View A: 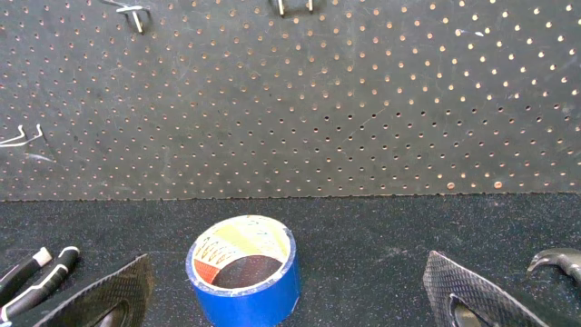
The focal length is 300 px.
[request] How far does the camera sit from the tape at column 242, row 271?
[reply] 11.4 inches
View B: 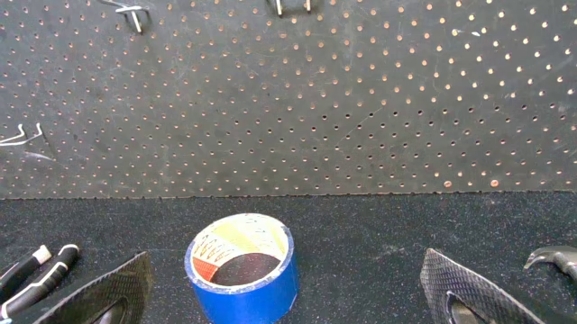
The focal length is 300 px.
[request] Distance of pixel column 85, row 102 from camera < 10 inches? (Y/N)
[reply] N
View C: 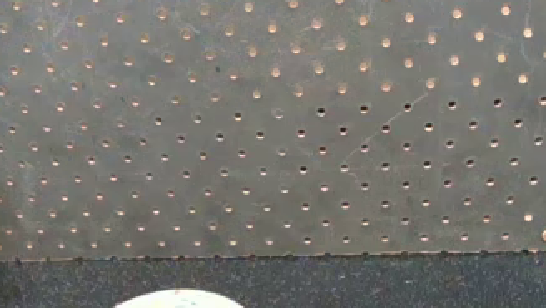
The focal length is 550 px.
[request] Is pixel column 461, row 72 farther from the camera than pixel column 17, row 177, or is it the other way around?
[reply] Pixel column 17, row 177
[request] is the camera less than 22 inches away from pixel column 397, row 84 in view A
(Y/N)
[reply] Y
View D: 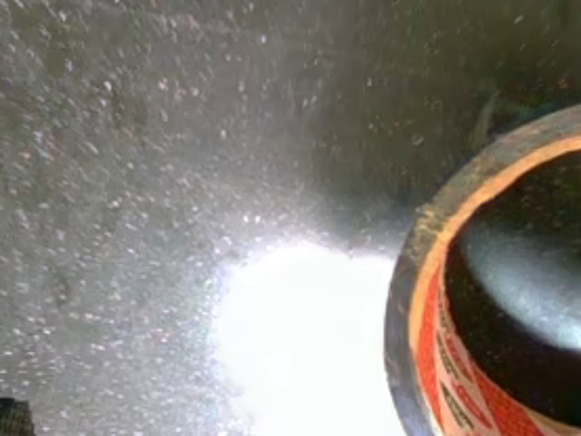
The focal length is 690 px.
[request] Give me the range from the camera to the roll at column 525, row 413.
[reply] 6.2 inches
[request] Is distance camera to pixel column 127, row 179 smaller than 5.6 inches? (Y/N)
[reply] N
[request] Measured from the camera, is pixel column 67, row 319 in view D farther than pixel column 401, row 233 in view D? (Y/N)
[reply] Y
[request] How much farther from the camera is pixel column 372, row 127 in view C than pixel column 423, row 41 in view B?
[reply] 2.0 inches
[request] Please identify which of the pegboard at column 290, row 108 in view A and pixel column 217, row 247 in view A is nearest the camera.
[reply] Pixel column 217, row 247 in view A
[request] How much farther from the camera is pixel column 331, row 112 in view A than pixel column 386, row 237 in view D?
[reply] 6.1 inches
